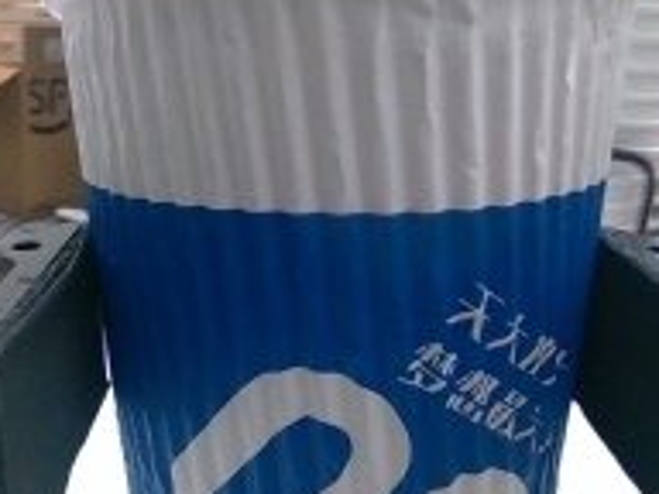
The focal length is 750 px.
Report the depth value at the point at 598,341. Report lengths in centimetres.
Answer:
9.5 centimetres, roughly.
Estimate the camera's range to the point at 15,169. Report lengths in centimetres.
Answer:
Roughly 250.6 centimetres.
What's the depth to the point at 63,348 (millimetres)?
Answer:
The camera is 80 millimetres from the point at 63,348.
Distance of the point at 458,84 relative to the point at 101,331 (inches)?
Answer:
My estimate is 2.1 inches.
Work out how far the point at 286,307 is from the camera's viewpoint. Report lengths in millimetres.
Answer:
That's 70 millimetres.
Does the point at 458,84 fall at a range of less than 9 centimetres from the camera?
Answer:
yes
